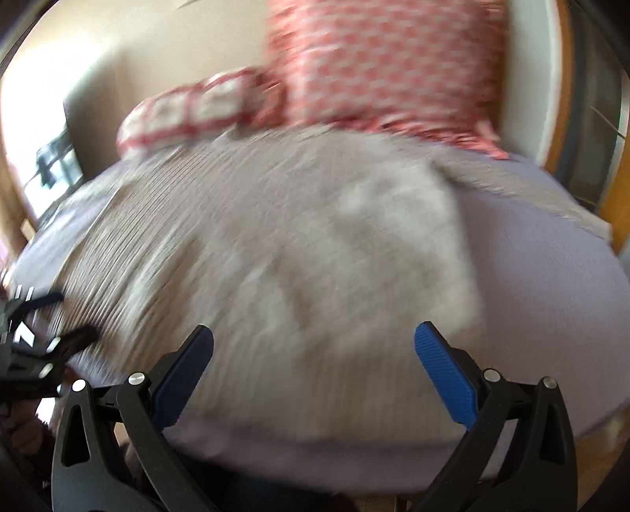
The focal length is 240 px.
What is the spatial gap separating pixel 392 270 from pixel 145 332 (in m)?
0.18

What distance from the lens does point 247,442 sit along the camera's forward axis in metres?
0.09

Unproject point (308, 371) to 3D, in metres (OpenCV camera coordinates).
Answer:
(-0.002, 0.061, 0.118)

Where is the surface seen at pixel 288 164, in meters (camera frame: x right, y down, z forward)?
(-0.034, -0.125, 0.312)

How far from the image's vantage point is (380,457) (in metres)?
0.08

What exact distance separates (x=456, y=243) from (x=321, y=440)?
0.559ft

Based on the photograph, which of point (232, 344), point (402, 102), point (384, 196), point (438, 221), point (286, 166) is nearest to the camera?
point (232, 344)

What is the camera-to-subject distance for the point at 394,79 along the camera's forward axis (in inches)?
13.97

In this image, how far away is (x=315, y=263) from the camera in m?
0.17

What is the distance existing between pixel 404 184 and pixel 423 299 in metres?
0.15

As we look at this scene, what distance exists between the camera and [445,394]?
70mm

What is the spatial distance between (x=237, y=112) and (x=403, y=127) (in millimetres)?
345

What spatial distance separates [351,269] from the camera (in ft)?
0.55

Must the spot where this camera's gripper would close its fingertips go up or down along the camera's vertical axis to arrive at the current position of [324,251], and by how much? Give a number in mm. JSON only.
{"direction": "up", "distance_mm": 40}

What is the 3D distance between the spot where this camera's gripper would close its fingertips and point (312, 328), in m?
0.009

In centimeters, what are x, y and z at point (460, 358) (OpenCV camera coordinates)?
(5.5, 3.8, 7.3)

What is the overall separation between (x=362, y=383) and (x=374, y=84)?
0.48 metres

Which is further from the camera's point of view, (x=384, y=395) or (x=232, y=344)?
(x=232, y=344)

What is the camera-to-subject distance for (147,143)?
0.44m

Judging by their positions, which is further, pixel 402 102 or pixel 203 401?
pixel 402 102

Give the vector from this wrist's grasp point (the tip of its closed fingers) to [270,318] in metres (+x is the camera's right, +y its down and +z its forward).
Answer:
(-0.027, 0.001, 0.014)

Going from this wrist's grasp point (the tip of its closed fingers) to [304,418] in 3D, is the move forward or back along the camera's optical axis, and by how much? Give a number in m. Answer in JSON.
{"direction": "back", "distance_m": 0.029}

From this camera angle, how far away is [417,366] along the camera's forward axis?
11.3 centimetres

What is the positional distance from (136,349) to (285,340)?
10.3cm

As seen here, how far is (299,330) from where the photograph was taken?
13.7 cm

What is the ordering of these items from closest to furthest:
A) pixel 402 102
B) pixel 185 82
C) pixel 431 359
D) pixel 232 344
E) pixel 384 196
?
1. pixel 431 359
2. pixel 232 344
3. pixel 384 196
4. pixel 402 102
5. pixel 185 82

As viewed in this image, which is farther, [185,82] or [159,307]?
[185,82]
